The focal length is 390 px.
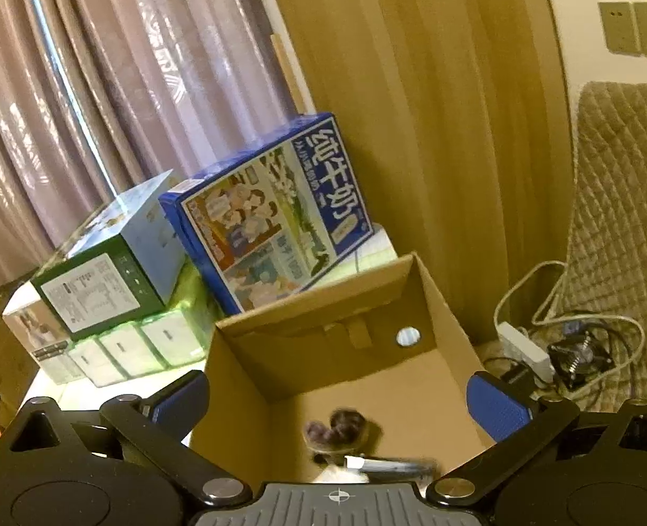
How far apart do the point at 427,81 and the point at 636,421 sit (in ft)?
2.167

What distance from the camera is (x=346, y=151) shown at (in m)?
0.611

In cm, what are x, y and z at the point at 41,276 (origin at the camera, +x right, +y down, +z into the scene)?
(-41.4, 1.6, 47.5)

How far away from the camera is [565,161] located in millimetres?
710

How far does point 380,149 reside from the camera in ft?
2.183

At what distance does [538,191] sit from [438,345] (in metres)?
0.527

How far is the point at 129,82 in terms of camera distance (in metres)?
1.244

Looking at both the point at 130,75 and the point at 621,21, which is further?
the point at 130,75

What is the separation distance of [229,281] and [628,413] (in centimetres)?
50.2

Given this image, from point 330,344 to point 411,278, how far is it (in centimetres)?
10.7

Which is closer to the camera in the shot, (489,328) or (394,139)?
(394,139)

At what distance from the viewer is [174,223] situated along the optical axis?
1.706ft

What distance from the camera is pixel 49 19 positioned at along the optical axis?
1018mm

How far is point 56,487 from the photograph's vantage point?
47mm

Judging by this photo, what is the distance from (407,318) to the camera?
0.396m

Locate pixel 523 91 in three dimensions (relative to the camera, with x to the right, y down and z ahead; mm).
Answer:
(374, -331, 634)

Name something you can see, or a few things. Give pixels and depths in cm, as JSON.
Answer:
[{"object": "lighter", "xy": [392, 466], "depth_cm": 30.9}, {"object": "scrunchie", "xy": [340, 426], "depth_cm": 34.3}, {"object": "box", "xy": [245, 390], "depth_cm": 38.7}]

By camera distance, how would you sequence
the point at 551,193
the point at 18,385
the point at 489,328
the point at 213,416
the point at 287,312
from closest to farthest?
the point at 213,416, the point at 287,312, the point at 551,193, the point at 489,328, the point at 18,385
